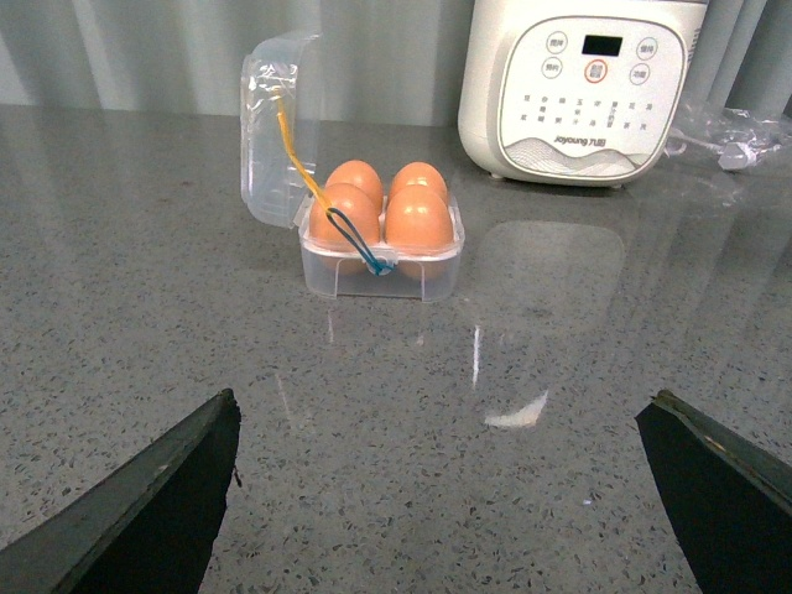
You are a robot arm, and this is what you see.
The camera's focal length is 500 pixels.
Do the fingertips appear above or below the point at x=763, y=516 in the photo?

above

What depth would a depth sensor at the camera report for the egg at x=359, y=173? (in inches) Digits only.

12.5

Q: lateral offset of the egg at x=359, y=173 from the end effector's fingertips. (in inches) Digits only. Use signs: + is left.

1.2

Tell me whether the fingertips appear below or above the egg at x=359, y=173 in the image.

below

